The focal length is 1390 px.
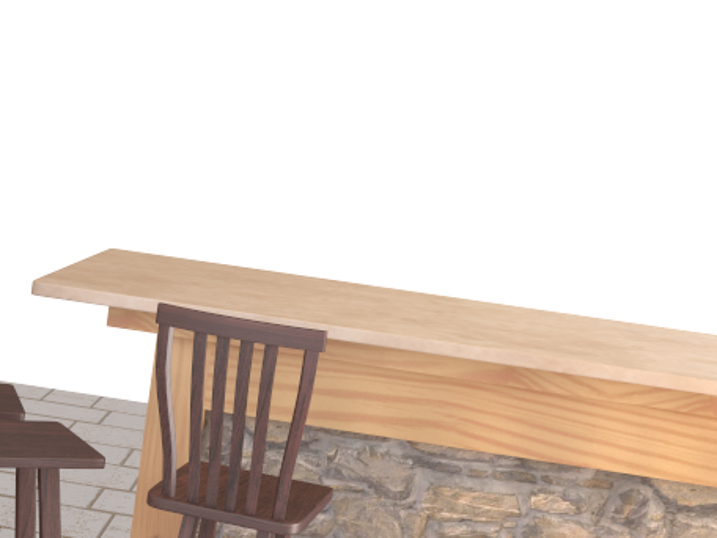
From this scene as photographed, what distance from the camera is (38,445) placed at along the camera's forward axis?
3615 mm

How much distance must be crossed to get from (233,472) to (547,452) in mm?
1061

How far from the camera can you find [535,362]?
3783mm

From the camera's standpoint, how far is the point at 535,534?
401 cm

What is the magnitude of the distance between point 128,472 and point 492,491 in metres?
3.18

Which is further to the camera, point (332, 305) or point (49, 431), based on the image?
point (332, 305)

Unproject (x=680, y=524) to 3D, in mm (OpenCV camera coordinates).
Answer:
(894, 713, 4021)

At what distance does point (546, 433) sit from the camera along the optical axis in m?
3.94

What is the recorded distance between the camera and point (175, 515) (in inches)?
156

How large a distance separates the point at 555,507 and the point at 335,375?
725 mm

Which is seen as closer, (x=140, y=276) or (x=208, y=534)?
(x=208, y=534)

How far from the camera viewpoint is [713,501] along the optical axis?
4004 mm

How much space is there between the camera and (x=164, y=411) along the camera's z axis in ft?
10.8

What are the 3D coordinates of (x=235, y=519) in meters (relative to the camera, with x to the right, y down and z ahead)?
(-0.29, 0.59, 3.28)

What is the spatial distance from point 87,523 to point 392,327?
252 cm

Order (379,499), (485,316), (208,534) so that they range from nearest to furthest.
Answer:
(208,534)
(379,499)
(485,316)

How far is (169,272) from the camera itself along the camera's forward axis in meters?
4.44

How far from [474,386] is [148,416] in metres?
0.92

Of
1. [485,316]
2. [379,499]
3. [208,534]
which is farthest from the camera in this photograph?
[485,316]

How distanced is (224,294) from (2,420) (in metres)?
0.73

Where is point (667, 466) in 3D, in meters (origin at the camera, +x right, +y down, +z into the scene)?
(0.85, 0.54, 3.95)

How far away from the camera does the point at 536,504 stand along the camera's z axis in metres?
4.02
